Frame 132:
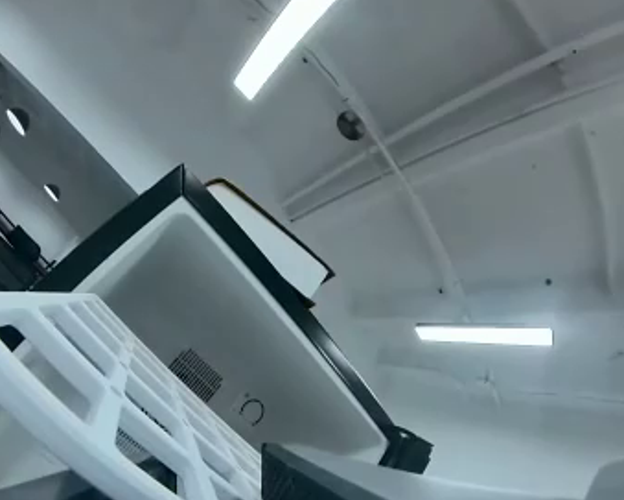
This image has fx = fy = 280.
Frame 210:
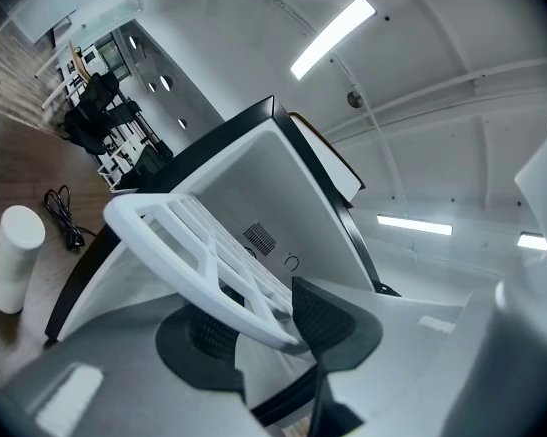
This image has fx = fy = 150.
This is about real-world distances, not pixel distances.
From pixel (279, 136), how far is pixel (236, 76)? 3.24 meters.
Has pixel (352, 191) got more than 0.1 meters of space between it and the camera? Yep.
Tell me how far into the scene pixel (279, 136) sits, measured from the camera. 0.15 meters.
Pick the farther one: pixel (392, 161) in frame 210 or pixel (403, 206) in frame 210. Pixel (403, 206) in frame 210.
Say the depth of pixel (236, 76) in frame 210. 2.06 meters.
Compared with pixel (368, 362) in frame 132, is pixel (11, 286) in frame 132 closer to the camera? Yep.
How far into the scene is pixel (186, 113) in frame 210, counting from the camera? 2.52 meters.
